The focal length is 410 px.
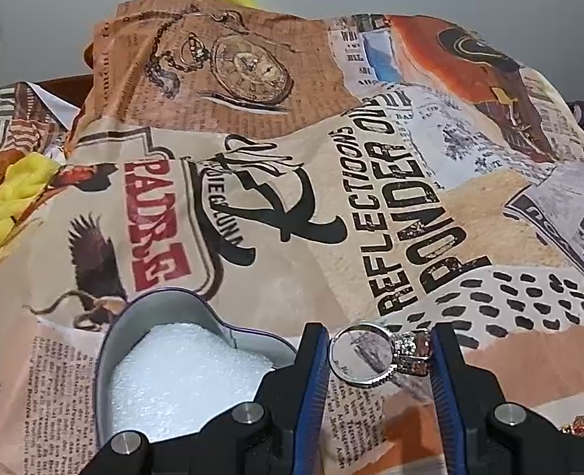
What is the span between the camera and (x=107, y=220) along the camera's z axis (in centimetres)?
26.5

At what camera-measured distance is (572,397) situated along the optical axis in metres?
0.15

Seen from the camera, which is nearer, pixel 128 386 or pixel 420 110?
pixel 128 386

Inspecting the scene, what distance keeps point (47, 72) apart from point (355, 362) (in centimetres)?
161.5

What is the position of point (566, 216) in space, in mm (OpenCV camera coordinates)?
(227, -17, 288)

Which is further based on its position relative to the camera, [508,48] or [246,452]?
[508,48]

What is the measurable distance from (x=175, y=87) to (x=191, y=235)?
0.29 m

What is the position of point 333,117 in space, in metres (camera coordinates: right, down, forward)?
(0.048, -0.150, 0.500)

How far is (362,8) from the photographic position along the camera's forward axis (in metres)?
1.28

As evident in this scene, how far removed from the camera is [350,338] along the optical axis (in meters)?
0.22

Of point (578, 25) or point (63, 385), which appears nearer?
point (63, 385)

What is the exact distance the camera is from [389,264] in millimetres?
262

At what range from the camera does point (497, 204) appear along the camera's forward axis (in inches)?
10.28

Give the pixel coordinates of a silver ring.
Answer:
[380,356]

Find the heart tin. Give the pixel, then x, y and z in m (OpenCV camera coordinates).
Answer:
[193,331], at (-0.052, 0.047, 0.203)

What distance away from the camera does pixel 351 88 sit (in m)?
0.61

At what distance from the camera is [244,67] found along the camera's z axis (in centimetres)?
54.8

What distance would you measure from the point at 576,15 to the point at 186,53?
5.517ft

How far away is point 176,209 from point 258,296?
9.1 centimetres
